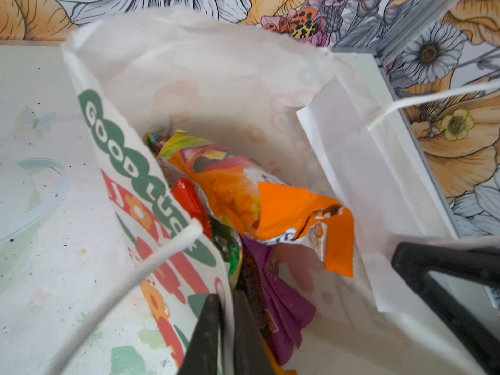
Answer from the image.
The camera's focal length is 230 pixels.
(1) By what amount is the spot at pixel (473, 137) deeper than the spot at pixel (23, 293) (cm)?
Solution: 28.7
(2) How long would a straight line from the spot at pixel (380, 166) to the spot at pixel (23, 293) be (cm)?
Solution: 37.1
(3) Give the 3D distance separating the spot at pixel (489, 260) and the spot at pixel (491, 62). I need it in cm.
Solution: 59.1
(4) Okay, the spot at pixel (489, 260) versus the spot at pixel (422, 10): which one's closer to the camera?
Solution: spot at pixel (489, 260)
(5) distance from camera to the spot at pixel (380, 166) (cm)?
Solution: 13.2
